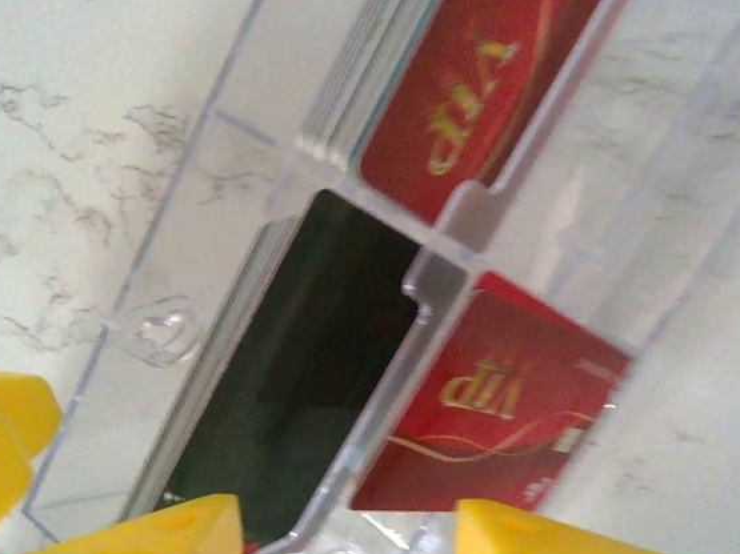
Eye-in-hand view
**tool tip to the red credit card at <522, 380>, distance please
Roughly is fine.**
My estimate: 6 cm.

